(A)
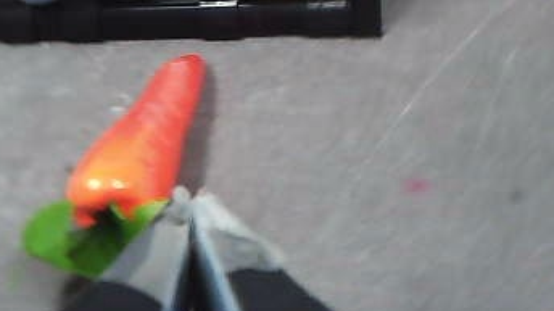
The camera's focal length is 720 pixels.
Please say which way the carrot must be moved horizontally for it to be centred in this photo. Right.
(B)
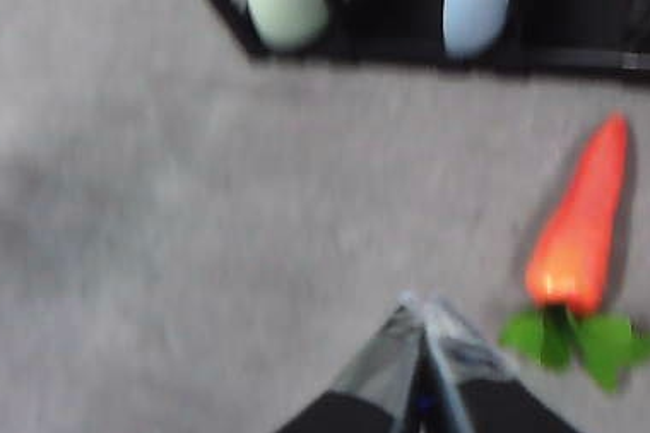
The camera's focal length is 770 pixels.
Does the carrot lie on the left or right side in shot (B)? Right.
